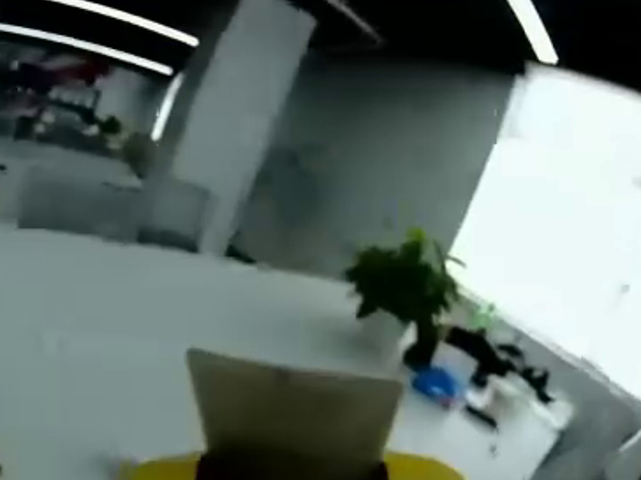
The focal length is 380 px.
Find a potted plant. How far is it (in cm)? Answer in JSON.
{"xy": [405, 285], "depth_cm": 98.2}
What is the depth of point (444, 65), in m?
2.282
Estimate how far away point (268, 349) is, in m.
0.840
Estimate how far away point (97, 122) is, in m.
4.266
